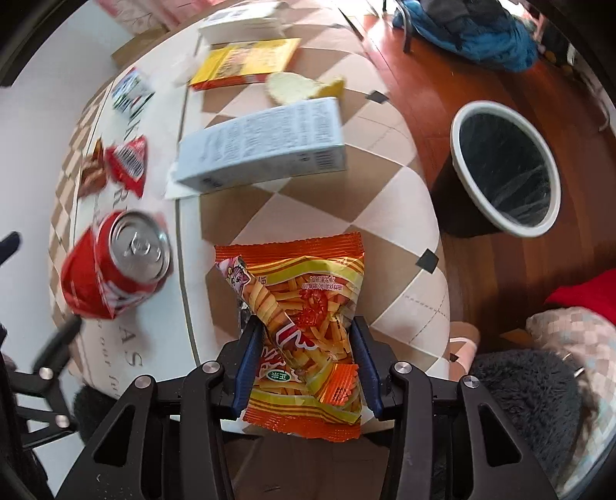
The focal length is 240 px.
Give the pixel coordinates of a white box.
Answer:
(242,23)

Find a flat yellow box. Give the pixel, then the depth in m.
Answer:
(246,61), 0.152 m

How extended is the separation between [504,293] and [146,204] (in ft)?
2.439

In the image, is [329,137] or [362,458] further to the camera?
[362,458]

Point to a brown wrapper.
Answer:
(94,173)

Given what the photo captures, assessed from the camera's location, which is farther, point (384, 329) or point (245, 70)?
point (245, 70)

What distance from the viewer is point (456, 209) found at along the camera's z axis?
1.295ft

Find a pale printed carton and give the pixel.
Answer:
(265,144)

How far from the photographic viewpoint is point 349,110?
141 mm

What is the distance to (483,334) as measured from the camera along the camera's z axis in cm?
46.9

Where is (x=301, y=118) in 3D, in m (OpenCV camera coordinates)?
(-0.003, -0.078, 0.113)

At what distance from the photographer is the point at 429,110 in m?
0.535

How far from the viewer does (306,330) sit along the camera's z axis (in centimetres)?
9.7

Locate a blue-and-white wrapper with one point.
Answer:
(129, 92)

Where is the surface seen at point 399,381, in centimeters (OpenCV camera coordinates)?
(3.2, 4.1, 6.9)

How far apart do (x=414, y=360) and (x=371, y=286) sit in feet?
0.179

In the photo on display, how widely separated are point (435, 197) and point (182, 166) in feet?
1.729

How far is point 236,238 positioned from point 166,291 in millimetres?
76

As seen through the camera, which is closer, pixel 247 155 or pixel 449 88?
pixel 247 155

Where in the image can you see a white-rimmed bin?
[504,165]

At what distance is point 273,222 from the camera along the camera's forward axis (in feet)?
0.484

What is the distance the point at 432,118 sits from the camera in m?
0.533

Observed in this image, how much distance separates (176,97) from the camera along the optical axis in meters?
0.184
